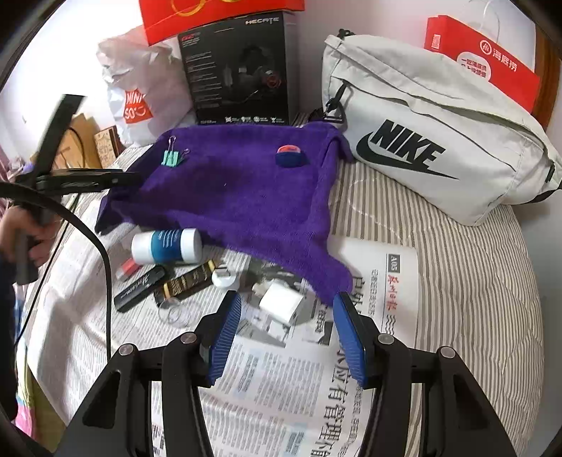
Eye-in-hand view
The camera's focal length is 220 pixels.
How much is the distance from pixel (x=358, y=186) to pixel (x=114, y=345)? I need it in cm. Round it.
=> ~36 cm.
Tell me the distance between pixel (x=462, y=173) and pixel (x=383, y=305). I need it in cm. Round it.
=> ~18 cm.
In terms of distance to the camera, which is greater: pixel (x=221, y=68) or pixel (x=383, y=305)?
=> Pixel (x=221, y=68).
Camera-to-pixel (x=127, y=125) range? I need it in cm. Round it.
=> ~37 cm.
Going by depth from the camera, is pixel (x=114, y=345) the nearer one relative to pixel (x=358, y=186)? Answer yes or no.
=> Yes.
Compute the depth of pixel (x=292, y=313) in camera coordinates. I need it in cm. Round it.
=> ~16 cm.
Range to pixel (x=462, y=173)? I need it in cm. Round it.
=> ~18 cm.
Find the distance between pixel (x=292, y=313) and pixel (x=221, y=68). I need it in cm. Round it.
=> ~41 cm.
